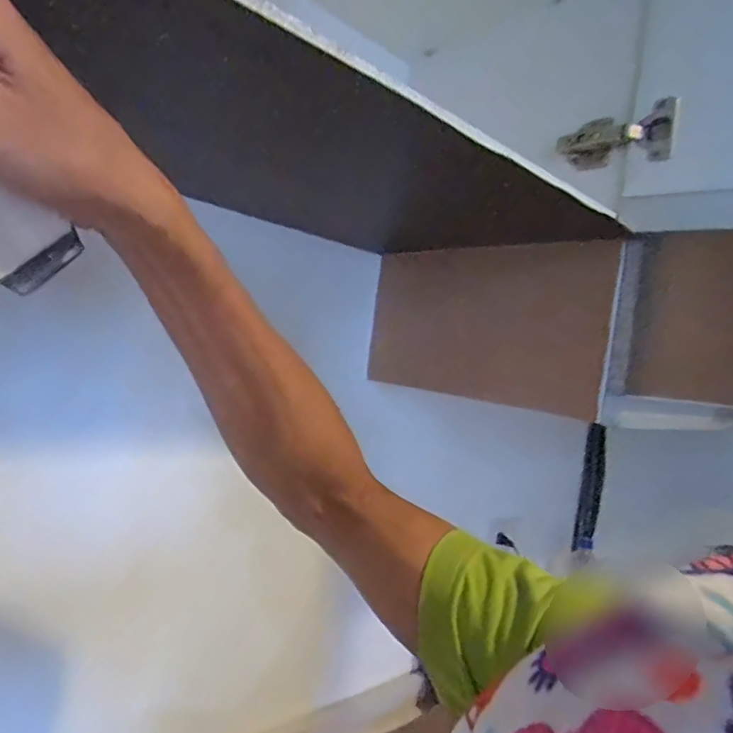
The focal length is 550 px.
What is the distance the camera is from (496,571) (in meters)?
0.32

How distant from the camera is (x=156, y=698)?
778mm

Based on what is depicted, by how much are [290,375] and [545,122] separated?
24.02 inches

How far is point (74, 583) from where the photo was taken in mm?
716

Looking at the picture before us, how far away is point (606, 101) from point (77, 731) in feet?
3.30

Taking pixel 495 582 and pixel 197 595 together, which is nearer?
pixel 495 582

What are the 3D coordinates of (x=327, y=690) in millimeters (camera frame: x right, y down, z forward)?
(-62, 514, 877)

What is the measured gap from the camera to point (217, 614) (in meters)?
0.83

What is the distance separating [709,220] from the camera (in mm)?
594

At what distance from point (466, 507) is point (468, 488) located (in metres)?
0.06

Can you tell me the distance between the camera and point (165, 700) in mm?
784

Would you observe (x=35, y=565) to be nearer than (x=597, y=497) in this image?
Yes

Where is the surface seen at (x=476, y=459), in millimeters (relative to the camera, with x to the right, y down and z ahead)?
(229, 192, 1146)

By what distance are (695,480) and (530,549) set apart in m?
0.39

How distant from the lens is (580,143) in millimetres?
620

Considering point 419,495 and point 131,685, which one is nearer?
point 131,685

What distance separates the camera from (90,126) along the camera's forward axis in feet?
0.74

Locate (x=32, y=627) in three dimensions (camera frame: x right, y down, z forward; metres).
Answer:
(-0.408, 0.318, 0.675)

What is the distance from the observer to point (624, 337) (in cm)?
62.6

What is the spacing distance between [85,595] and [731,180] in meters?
0.88

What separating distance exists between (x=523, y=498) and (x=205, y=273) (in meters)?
1.07

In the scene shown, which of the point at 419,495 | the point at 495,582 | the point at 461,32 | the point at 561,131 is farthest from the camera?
the point at 419,495

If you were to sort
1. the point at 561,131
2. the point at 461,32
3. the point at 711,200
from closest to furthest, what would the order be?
the point at 711,200 → the point at 561,131 → the point at 461,32
